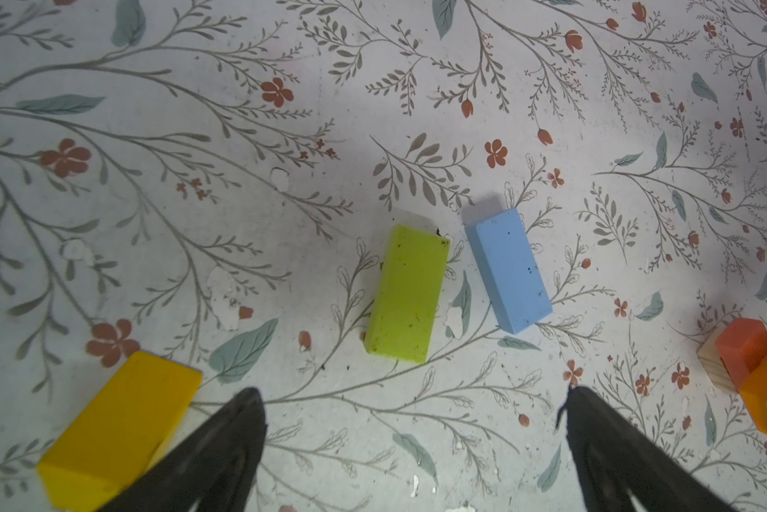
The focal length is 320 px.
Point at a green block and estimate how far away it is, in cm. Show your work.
Pixel: (409, 291)
Endpoints: (377, 287), (439, 301)
Size in pixels = sqrt((439 - 377)^2 + (301 - 287)^2) = 64 px
Physical size ≈ 3.2 cm
Distance = focal length * physical size / size in pixels = 320 * 3.2 / 64 = 16.0 cm
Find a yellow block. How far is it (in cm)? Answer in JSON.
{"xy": [118, 430], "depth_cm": 11.8}
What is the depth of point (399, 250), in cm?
16.2
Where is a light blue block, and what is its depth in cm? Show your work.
Pixel: (511, 271)
Endpoints: (489, 216), (529, 325)
Size in pixels = sqrt((529 - 489)^2 + (325 - 216)^2) = 116 px
Physical size ≈ 6.1 cm
Distance = focal length * physical size / size in pixels = 320 * 6.1 / 116 = 16.8 cm
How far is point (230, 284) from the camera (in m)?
0.151
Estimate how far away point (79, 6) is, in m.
0.145
